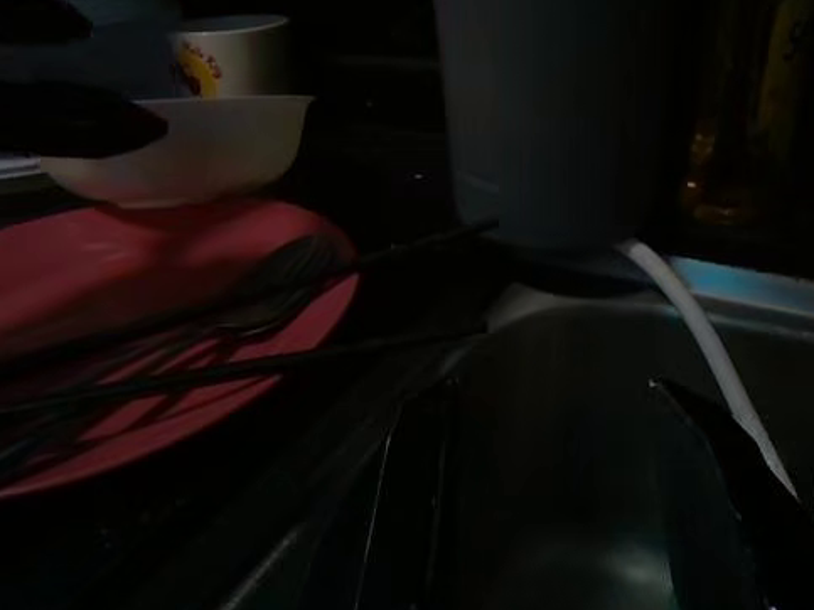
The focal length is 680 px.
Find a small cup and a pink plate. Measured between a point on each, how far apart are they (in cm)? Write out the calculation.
Small cup: at (235, 54), depth ≈ 45.9 cm
Pink plate: at (81, 272), depth ≈ 33.2 cm
Gap across the image ≈ 15.3 cm
Depth gap = 45.9 - 33.2 = 12.7 cm
Total distance = √(gap across the image² + depth gap²) = √(15.3² + 12.7²) = 19.9 cm
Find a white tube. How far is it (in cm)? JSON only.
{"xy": [676, 290], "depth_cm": 33.2}
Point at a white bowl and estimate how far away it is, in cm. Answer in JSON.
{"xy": [231, 145], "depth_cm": 34.0}
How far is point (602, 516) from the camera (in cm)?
39.7
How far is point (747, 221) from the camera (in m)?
0.355
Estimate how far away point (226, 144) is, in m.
0.338
